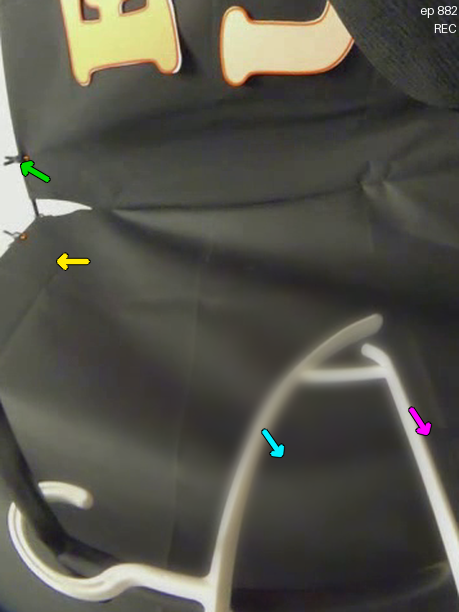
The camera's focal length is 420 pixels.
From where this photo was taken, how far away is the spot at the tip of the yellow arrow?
Somewhere near 97.5 cm.

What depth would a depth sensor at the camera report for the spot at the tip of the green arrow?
Close to 113.6 cm.

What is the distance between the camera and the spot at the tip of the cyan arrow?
It's roughly 54.6 cm from the lens.

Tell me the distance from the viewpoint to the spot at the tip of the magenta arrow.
About 49.6 cm from the camera.

